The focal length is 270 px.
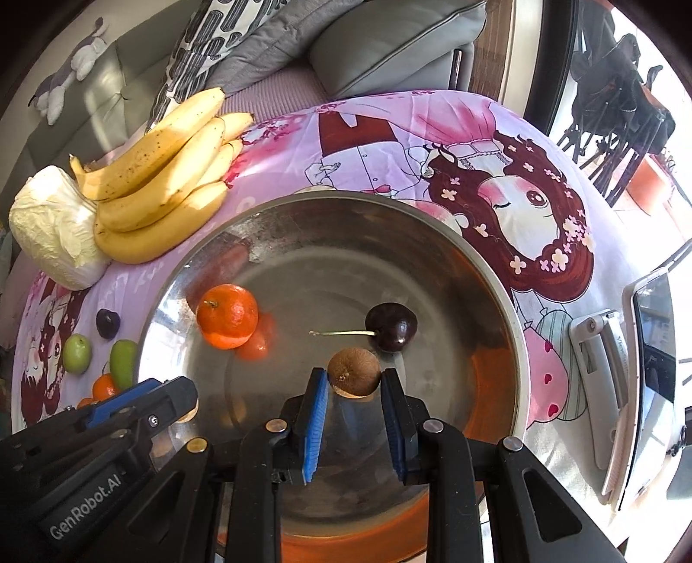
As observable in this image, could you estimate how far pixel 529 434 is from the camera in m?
0.12

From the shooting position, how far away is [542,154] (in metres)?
0.20

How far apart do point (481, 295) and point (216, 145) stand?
25.5cm

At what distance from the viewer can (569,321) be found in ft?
0.46

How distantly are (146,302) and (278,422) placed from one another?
0.667ft

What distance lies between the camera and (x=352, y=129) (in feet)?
0.83

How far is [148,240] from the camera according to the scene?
0.20m

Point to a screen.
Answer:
(649, 355)

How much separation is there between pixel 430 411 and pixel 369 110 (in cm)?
33.4

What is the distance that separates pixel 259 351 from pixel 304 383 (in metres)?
0.04

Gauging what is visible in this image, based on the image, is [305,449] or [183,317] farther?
[183,317]

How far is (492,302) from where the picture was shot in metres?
0.12

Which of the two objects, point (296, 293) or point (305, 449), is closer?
point (305, 449)

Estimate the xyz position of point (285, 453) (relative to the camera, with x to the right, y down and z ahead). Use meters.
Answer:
(-0.020, 0.046, 0.072)

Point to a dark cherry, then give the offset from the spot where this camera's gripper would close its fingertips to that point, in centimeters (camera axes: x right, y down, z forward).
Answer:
[392, 327], offset (2.0, -2.5, 0.7)

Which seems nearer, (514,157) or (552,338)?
(552,338)

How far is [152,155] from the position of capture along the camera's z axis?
0.16m

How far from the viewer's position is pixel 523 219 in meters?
0.17

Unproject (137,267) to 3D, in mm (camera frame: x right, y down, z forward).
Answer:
(-228, -41, 213)
